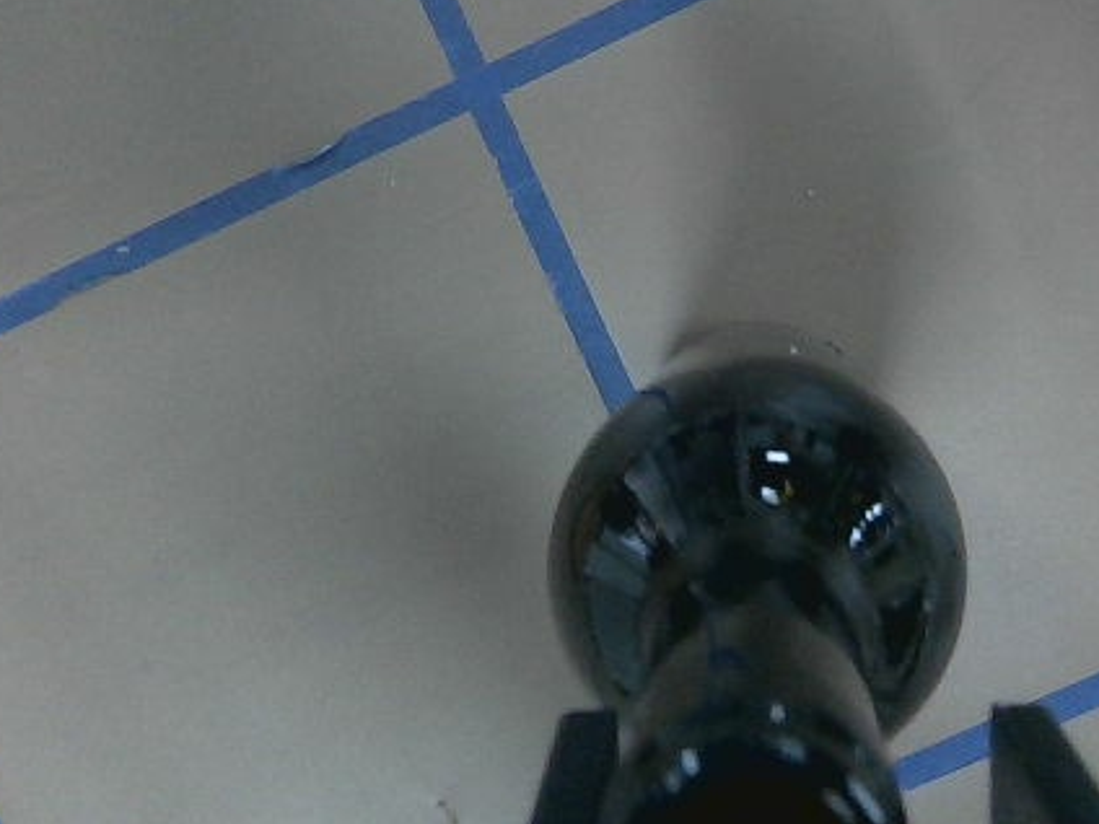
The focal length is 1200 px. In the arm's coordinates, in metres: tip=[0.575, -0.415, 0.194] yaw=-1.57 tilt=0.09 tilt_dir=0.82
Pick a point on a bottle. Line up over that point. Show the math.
Bottle: at (750, 563)
Spot straight below the gripper: (804, 773)
Gap right in the image ~ -0.007 m
Gap up in the image ~ 0.025 m
Image right, in the arm's axes = (cos(yaw), sin(yaw)) = (cos(-1.57), sin(-1.57)) = (0.001, -1.000)
Image up, in the arm's axes = (-sin(yaw), cos(yaw)) = (1.000, 0.001)
Move = gap right * image right + gap up * image up = -0.007 * (0.001, -1.000) + 0.025 * (1.000, 0.001) = (0.025, 0.007) m
New position = tip + move = (0.575, -0.415) + (0.025, 0.007) = (0.600, -0.408) m
Distance to move = sqrt(0.025**2 + 0.007**2) = 0.026 m
Lined up before moving (within 0.02 m)? 0.026 >= 0.02, so no
